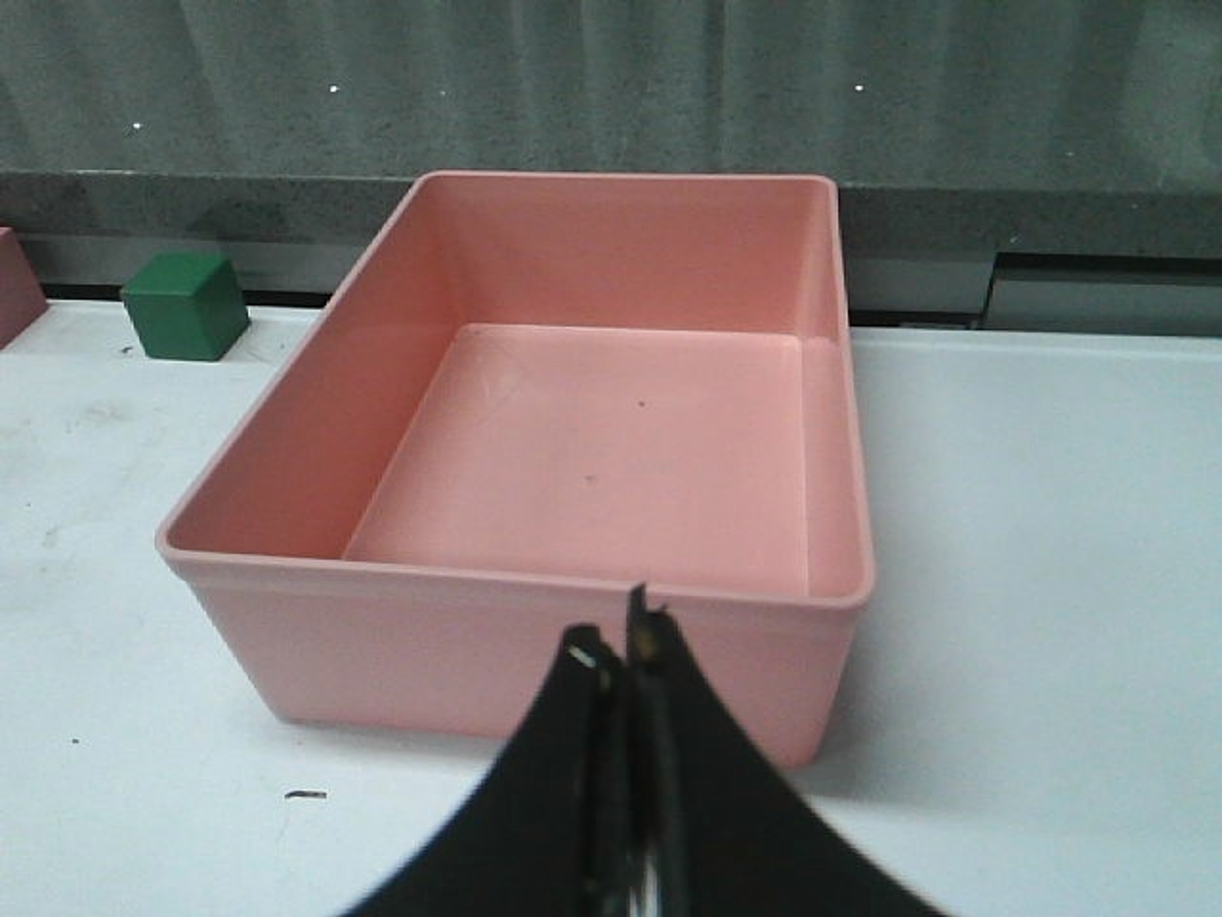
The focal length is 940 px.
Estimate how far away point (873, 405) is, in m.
0.526
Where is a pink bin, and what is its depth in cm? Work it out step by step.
Pixel: (518, 652)
Endpoints: (213, 463), (864, 471)
Apparent size = √((864 - 213)² + (471 - 463)²) = 651 px
Actual size ≈ 23.7 cm
Distance from the camera = focal length × actual size / apparent size = 940 × 23.7 / 651 = 34.2 cm
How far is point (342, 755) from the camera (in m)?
0.368
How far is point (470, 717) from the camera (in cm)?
35.8
